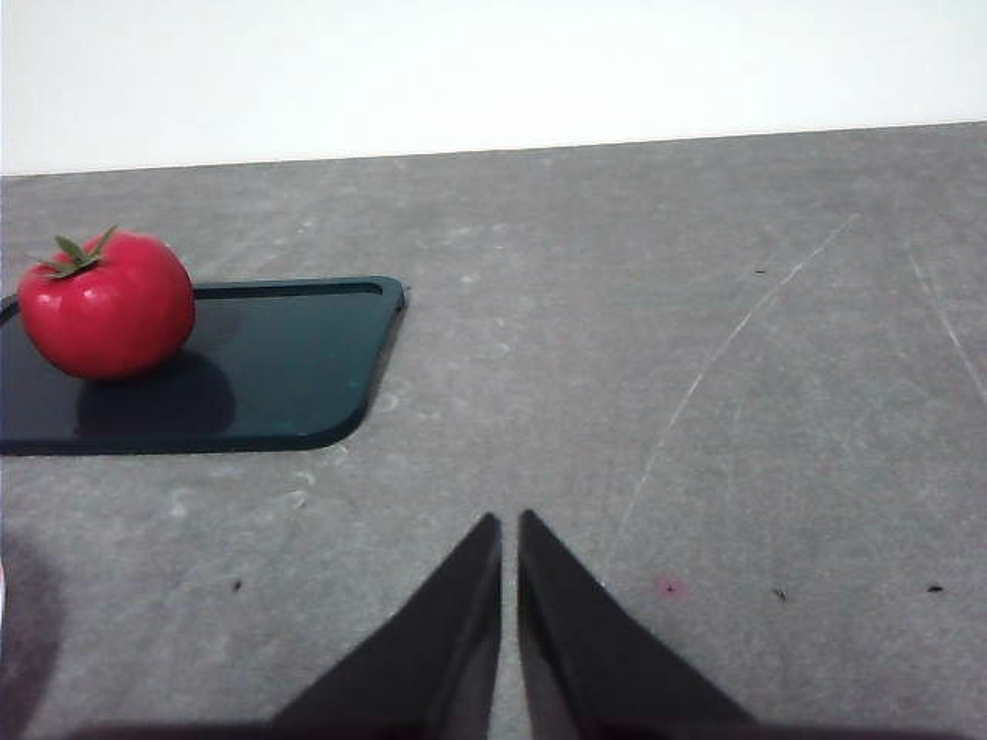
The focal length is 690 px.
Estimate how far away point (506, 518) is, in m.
0.28
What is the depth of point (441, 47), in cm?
63.2
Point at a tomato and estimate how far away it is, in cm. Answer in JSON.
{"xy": [108, 309], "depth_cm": 34.1}
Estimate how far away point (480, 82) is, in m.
0.65
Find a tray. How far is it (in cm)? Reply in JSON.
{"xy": [275, 369], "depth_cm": 37.5}
